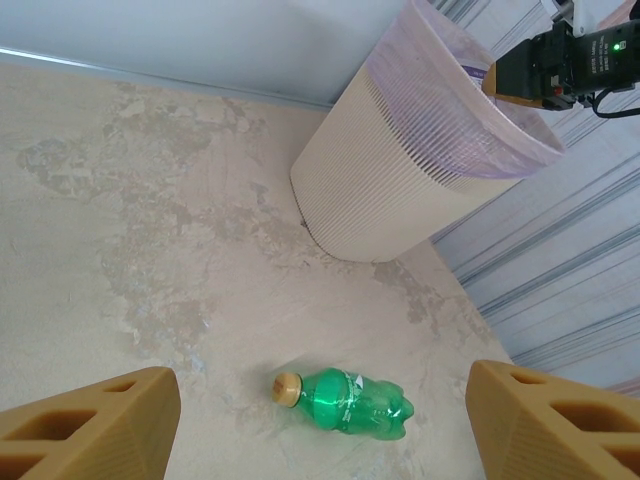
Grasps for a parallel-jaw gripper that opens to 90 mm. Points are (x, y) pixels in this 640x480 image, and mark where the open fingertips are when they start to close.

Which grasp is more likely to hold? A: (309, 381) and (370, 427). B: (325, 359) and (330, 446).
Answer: B

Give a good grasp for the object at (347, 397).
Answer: [[324, 365], [367, 444]]

